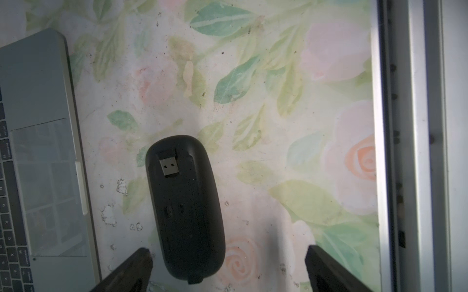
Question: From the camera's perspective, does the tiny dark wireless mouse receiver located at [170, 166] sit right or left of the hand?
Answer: Left

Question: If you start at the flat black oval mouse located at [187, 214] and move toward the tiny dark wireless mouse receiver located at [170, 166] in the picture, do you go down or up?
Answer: Up

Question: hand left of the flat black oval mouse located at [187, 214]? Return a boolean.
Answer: False

